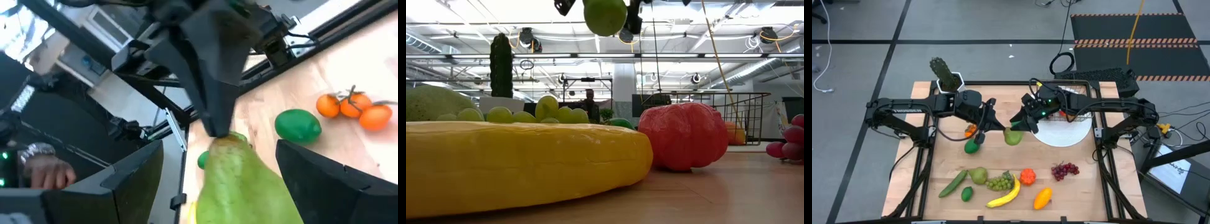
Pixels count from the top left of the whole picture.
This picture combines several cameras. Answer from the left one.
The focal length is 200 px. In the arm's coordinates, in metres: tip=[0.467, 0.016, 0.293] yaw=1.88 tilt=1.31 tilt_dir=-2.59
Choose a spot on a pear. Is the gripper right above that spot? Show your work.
Pear: at (249, 183)
Spot straight below the gripper: (250, 171)
Offset right in the picture ≈ -0.003 m
Offset up in the picture ≈ -0.006 m
Picture right, in the arm's axes = (cos(yaw), sin(yaw)) = (cos(1.88), sin(1.88)) = (-0.304, 0.953)
Picture up, in the arm's axes = (-sin(yaw), cos(yaw)) = (-0.953, -0.304)
Move = offset right * picture right + offset up * picture up = -0.003 * (-0.304, 0.953) + (-0.006) * (-0.953, -0.304) = (0.007, -0.001) m
Goal = tip + move = (0.467, 0.016) + (0.007, -0.001) = (0.474, 0.015) m
Length of the move = sqrt(0.007^2 + (-0.001)^2) = 0.007 m
Lined up (within 0.02 m)? 0.007 < 0.02, so yes
